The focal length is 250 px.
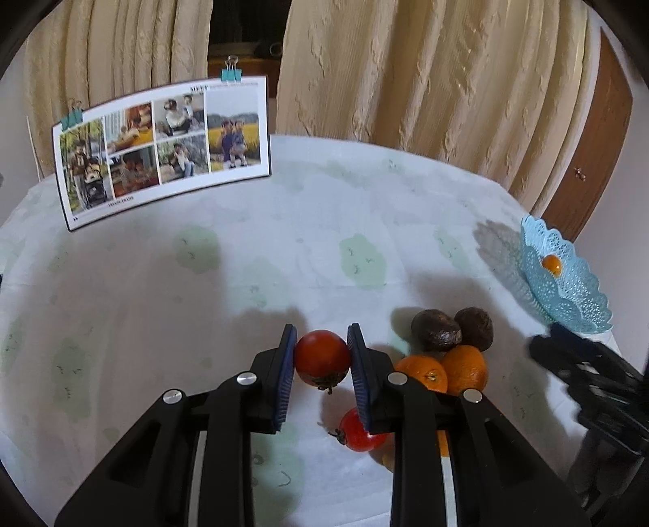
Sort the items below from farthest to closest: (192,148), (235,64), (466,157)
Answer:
(466,157), (235,64), (192,148)

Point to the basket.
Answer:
(568,284)

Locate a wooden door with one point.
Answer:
(588, 162)

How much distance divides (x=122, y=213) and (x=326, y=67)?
0.539m

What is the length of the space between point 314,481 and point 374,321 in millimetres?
122

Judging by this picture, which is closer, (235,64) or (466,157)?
(235,64)

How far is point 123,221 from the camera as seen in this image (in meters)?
0.216

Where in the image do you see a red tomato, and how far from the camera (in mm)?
(322,357), 101 mm

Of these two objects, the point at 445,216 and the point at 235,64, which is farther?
the point at 235,64

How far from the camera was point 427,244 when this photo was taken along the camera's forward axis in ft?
0.865

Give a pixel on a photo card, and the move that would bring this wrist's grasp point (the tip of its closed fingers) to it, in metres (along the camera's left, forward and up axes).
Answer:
(162, 150), offset (0.187, 0.094, 0.172)

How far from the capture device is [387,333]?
0.583ft

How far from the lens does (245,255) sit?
0.689 feet

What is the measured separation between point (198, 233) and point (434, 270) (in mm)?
237

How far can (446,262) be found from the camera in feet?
0.812

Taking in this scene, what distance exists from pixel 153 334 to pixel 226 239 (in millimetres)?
111

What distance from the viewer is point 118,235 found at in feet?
0.656

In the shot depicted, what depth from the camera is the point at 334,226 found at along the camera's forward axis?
0.845 feet

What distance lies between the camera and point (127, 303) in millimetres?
153

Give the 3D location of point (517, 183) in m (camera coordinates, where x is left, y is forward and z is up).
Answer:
(-0.791, 0.739, 0.342)

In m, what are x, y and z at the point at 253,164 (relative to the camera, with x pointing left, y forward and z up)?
(0.089, 0.296, 0.134)
